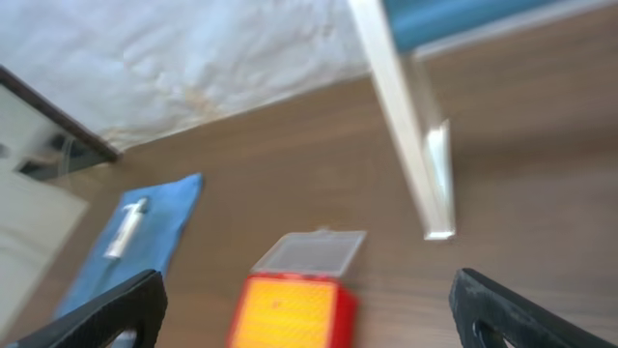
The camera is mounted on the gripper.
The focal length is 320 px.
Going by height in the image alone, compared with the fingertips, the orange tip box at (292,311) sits lower.
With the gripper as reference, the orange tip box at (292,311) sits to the left.
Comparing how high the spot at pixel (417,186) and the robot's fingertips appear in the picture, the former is higher.
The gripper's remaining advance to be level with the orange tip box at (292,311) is 0.149 m.
